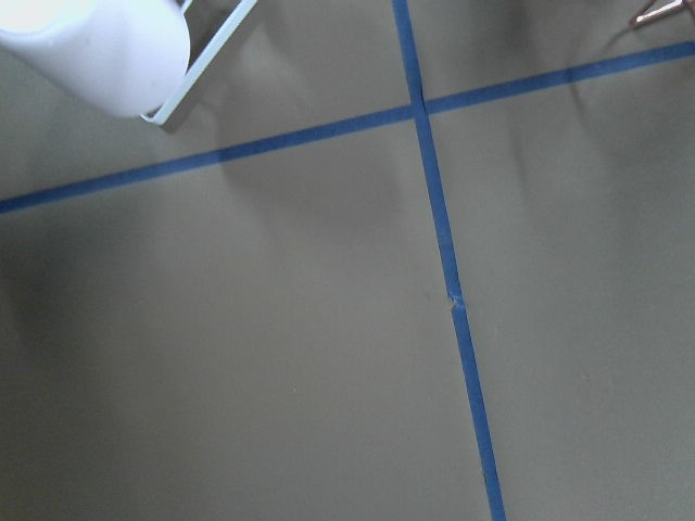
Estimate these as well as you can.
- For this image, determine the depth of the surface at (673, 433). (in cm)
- 35.3 cm
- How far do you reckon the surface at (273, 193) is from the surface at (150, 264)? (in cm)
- 11.0 cm
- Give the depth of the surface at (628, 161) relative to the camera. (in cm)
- 34.7 cm
